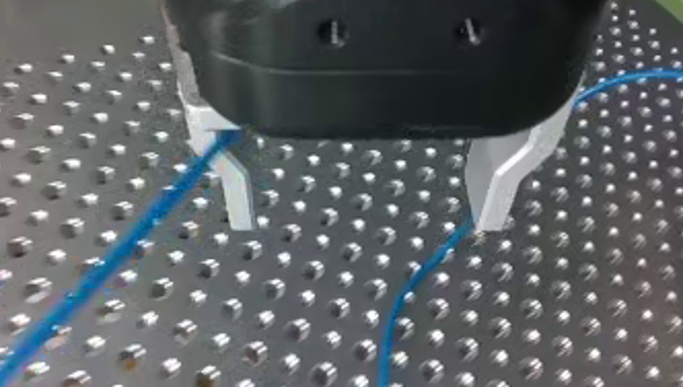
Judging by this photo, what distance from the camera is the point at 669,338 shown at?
0.293 metres

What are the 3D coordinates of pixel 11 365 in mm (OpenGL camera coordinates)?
(-115, -60, -214)

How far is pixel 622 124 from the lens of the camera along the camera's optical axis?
1.219 ft

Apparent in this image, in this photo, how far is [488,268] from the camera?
0.947 ft

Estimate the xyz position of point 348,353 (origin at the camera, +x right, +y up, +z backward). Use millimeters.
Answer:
(3, -63, -249)

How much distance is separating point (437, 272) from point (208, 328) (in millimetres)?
104

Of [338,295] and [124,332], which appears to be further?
[338,295]

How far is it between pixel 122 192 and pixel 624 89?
11.93 inches

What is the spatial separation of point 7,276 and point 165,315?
2.38 inches

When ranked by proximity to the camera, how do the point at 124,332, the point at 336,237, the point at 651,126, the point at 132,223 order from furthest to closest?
1. the point at 651,126
2. the point at 336,237
3. the point at 132,223
4. the point at 124,332

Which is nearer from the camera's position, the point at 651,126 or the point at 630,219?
the point at 630,219

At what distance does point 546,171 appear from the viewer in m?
0.333

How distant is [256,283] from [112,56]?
0.455 feet

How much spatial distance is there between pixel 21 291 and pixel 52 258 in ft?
0.054

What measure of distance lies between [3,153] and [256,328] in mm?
131

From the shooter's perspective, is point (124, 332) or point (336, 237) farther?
point (336, 237)

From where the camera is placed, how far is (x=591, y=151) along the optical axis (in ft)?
1.150

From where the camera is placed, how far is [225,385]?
0.229 meters

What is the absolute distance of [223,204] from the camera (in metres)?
0.273

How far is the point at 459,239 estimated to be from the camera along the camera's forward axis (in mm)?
294

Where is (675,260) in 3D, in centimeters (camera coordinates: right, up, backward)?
(16.7, -3.4, -32.1)

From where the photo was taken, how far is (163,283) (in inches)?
9.68

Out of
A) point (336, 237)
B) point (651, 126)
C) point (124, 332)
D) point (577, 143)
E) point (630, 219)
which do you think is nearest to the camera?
point (124, 332)
